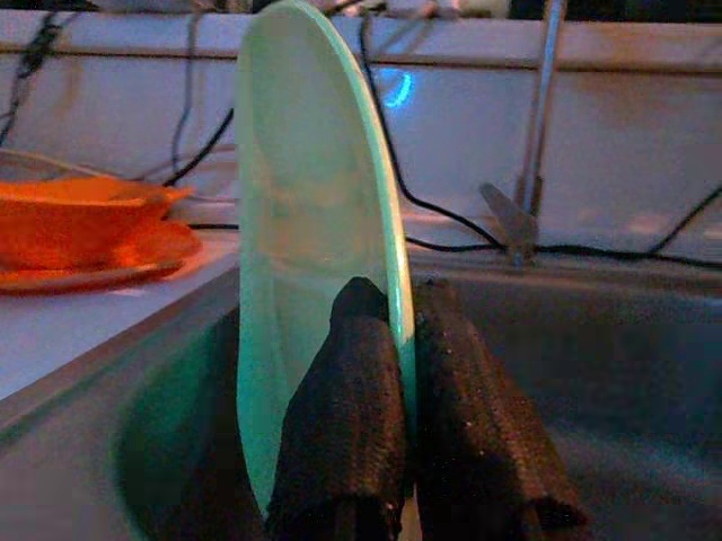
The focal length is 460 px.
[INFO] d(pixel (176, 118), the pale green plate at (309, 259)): 16 inches
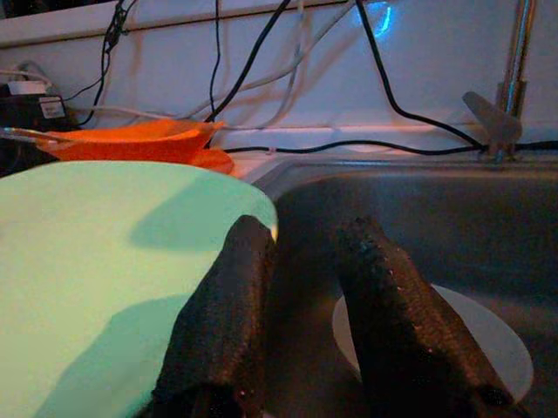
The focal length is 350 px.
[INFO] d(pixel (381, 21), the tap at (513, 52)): 6 inches
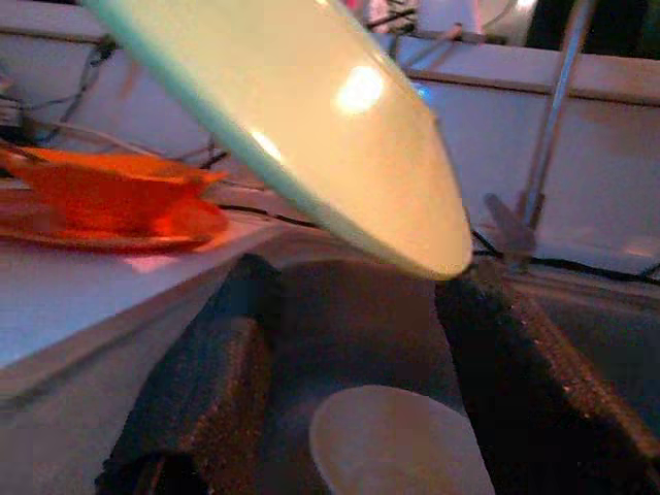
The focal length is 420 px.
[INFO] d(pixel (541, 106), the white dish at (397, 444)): 15 inches
